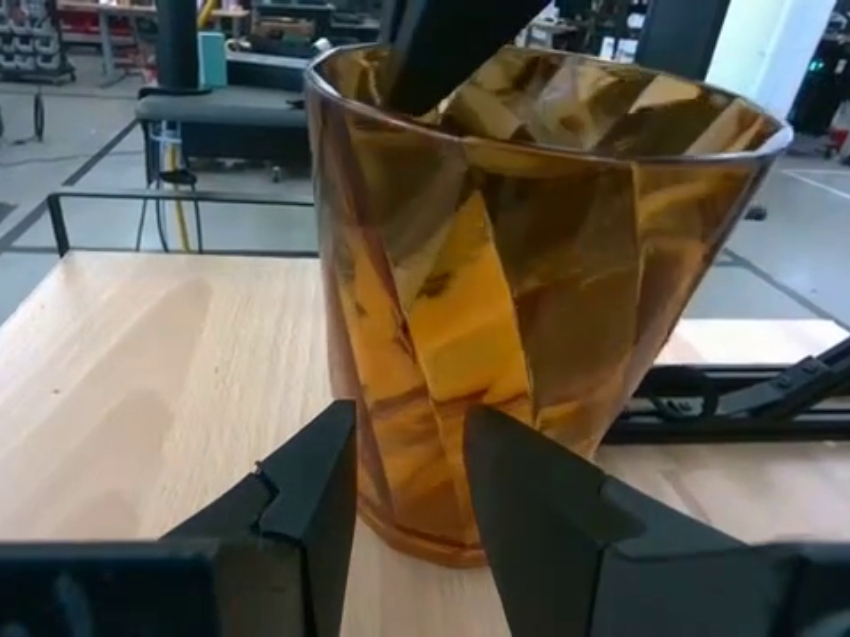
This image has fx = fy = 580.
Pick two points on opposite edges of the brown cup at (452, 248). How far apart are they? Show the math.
True span: about 7.7 cm
Edge pixels: (312, 162), (646, 368)
Span in pixels = sqrt((646 - 312)^2 + (368 - 162)^2) = 392 px
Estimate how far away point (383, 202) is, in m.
0.098
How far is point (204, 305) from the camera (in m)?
0.258
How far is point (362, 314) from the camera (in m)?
0.114
